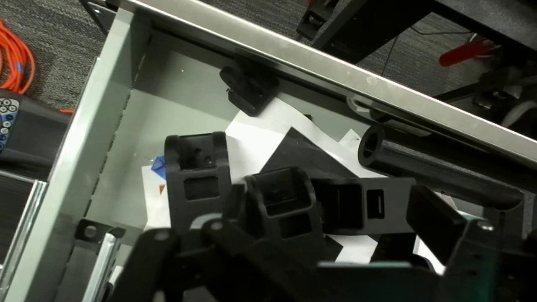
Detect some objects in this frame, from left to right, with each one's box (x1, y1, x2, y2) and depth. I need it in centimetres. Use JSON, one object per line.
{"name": "orange cable", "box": [0, 20, 36, 94], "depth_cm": 83.8}
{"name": "black remote control", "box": [0, 90, 71, 173], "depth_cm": 79.7}
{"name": "metal drawer", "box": [5, 0, 537, 302], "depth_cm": 25.8}
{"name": "black plastic bracket", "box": [75, 219, 125, 244], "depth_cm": 22.5}
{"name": "white paper sheet", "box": [141, 166, 171, 231], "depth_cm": 25.2}
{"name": "blue plastic piece", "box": [151, 156, 166, 180], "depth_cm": 25.2}
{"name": "black plastic bracket", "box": [164, 132, 231, 234], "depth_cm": 21.8}
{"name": "black plastic bracket", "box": [219, 56, 279, 117], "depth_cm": 26.2}
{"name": "white paper sheet", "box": [226, 98, 383, 183], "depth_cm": 27.0}
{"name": "black plastic bracket", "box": [244, 167, 326, 266], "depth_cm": 21.9}
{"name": "black plastic bracket", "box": [297, 0, 339, 41], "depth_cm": 31.6}
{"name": "black plastic bracket", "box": [311, 177, 415, 235], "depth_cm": 24.6}
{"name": "white paper sheet", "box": [328, 235, 377, 264], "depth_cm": 28.8}
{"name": "white paper sheet", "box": [339, 129, 361, 156], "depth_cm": 29.3}
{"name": "black plastic tube", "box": [358, 125, 524, 210], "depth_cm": 27.1}

